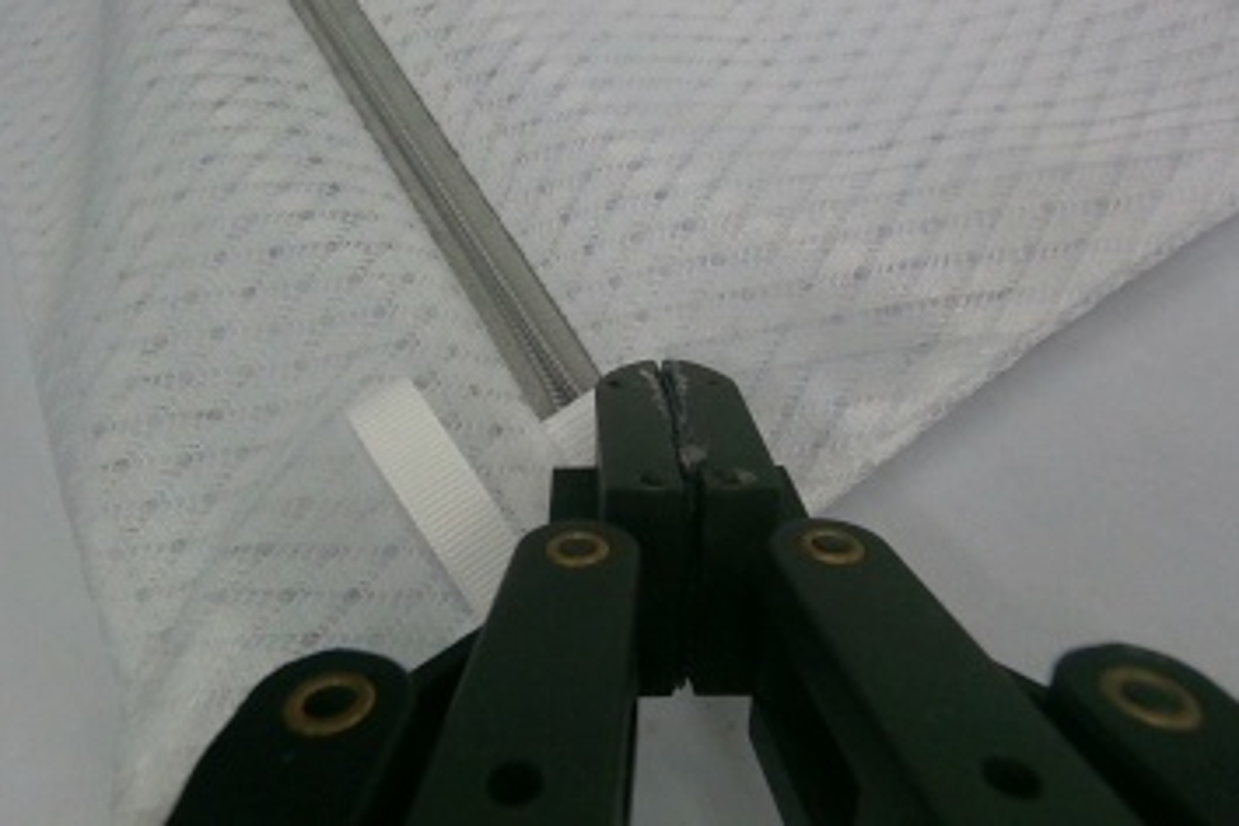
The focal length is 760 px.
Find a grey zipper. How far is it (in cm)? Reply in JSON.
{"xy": [547, 358], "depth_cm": 10.9}
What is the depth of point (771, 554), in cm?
6.9
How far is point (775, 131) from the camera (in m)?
0.13
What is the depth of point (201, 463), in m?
0.10
